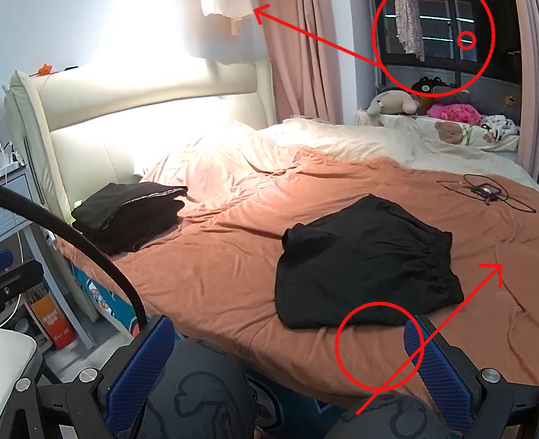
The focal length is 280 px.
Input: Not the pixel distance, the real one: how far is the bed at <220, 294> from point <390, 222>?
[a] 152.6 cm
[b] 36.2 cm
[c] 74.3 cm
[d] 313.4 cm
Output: [b]
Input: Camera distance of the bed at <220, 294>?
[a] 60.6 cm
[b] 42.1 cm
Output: [b]
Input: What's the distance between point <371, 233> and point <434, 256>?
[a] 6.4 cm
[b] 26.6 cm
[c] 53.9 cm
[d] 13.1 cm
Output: [d]
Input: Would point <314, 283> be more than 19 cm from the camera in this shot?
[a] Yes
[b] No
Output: [a]
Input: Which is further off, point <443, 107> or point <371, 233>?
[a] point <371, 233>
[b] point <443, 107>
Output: [b]
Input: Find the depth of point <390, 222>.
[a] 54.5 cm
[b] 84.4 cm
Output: [a]
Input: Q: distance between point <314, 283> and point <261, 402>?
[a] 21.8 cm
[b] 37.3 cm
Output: [a]
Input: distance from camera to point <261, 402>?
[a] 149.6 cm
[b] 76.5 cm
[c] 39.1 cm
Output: [c]
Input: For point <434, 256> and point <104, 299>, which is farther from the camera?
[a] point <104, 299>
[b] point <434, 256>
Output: [a]
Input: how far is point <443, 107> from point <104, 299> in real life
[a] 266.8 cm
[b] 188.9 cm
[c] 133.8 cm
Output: [b]
